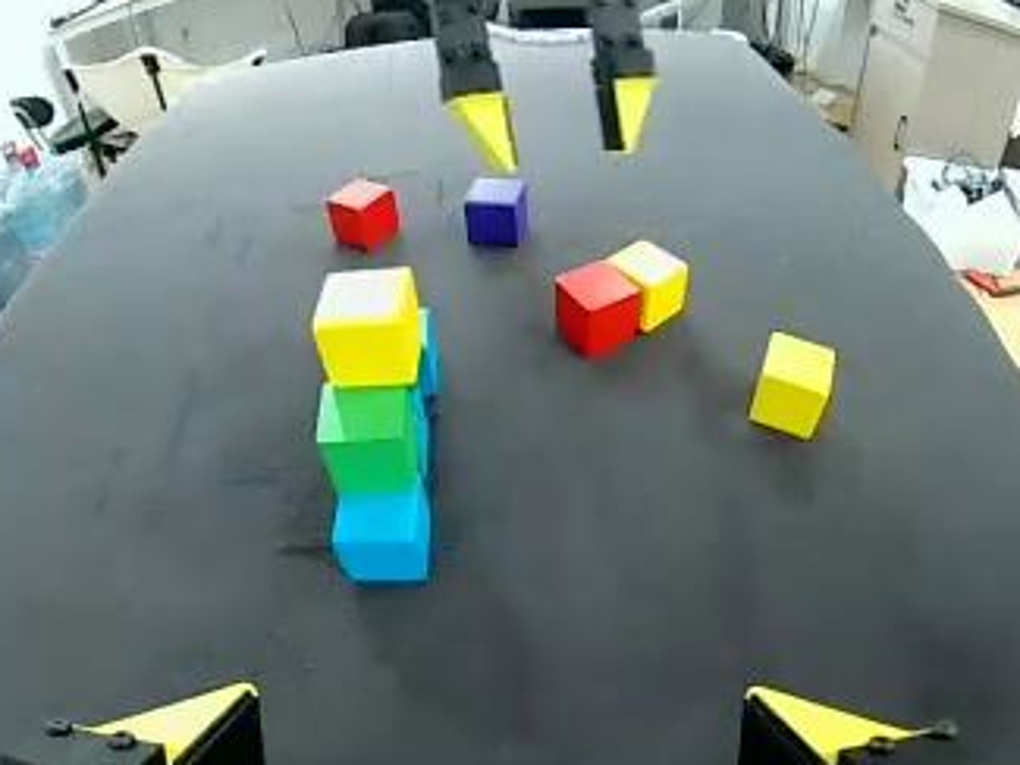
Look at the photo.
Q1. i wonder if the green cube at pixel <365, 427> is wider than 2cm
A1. Yes.

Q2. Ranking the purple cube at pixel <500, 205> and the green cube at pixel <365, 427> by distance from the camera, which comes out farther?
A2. The purple cube.

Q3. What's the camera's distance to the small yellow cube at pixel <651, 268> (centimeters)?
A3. 31.3cm.

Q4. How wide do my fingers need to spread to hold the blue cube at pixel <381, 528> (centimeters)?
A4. 3.3cm.

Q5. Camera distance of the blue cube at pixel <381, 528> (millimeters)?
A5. 228mm.

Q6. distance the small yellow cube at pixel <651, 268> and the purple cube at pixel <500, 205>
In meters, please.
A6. 0.099m.

